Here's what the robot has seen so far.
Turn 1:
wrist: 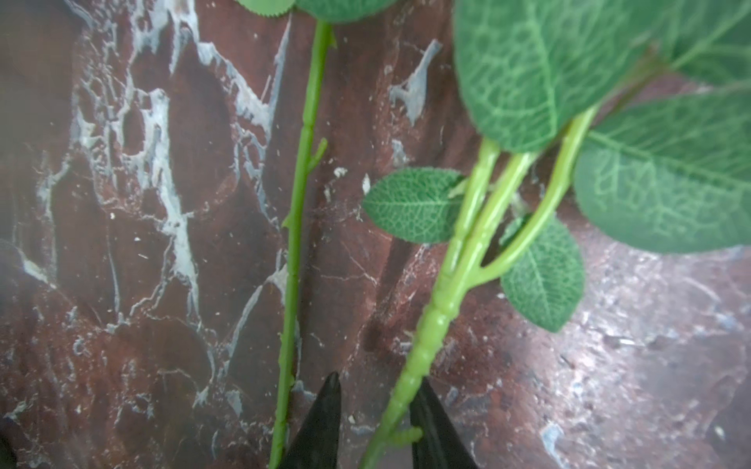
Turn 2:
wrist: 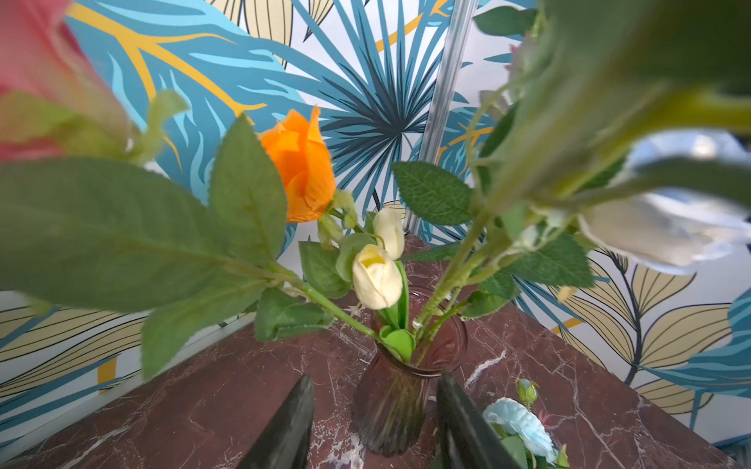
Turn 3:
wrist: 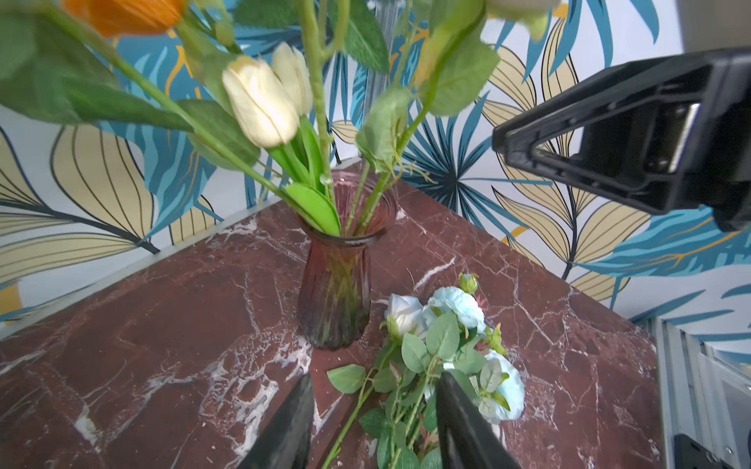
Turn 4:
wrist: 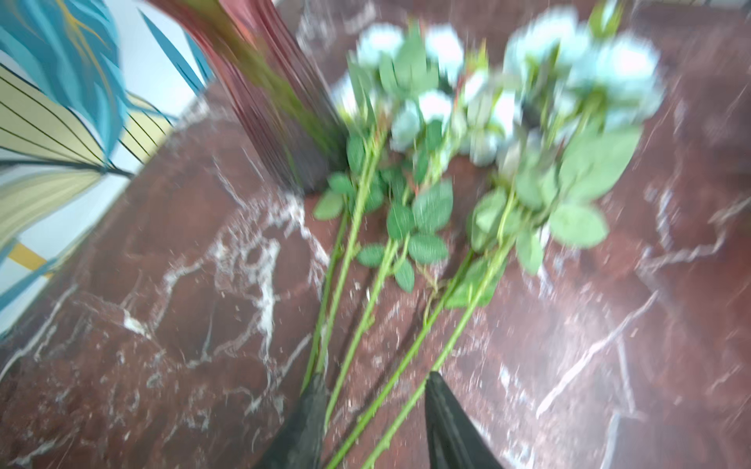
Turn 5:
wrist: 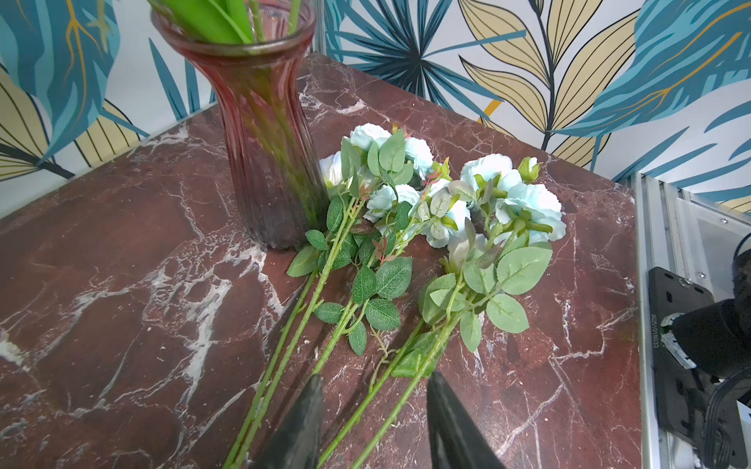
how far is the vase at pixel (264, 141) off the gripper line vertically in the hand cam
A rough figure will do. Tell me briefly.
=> Around 0.05 metres up, I think.
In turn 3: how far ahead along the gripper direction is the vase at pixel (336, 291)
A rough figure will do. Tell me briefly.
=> Something like 0.17 metres.
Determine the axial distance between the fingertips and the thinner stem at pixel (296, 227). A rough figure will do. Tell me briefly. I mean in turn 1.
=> It's 0.04 metres.
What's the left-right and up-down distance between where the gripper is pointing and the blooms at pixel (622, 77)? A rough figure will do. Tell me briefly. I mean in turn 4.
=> Move the gripper 0.20 metres to the right and 0.10 metres up.
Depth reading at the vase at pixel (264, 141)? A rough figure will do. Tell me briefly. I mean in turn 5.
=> About 0.23 metres.
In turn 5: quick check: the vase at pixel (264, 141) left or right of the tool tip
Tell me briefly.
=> It's left for the vase at pixel (264, 141).
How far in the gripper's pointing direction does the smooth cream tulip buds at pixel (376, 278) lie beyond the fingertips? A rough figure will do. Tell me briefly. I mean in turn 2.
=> Roughly 0.08 metres ahead of the tips.
